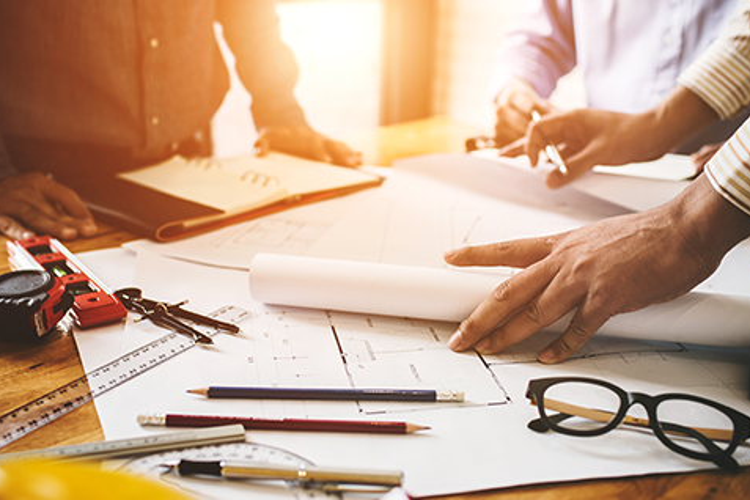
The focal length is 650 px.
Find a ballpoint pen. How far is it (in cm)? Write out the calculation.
Position in the image: (286, 474)
Endpoints: (170, 467), (400, 477)
Apparent size = √((400 - 170)² + (477 - 467)²) = 230 px
Real size ≈ 12.5 cm
Distance from the camera = focal length · real size / apparent size = 650 · 12.5 / 230 = 35.3 cm
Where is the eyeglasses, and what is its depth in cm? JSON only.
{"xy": [662, 414], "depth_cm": 41.9}
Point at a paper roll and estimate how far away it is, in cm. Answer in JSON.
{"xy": [477, 286], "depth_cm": 50.9}
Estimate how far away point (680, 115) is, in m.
0.764
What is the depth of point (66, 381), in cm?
44.6
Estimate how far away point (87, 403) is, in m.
0.422
